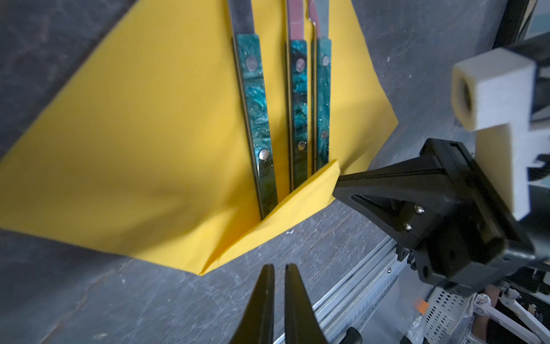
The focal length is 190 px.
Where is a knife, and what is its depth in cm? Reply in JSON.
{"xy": [245, 37], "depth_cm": 9.1}
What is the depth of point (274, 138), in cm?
12.5
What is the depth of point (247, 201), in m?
0.128
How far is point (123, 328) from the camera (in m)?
0.106
